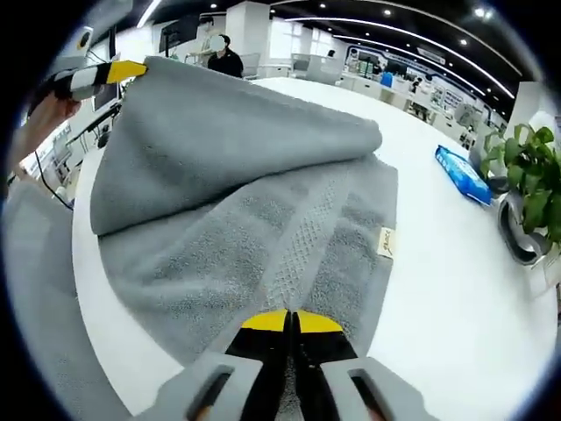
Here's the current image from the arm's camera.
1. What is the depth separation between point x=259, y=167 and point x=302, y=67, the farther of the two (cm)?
Approximately 164.3 cm.
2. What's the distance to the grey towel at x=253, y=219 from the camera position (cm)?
Maybe 15.4 cm.
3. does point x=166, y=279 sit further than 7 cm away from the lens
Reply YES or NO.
YES
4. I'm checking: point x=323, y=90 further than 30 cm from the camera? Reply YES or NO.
YES
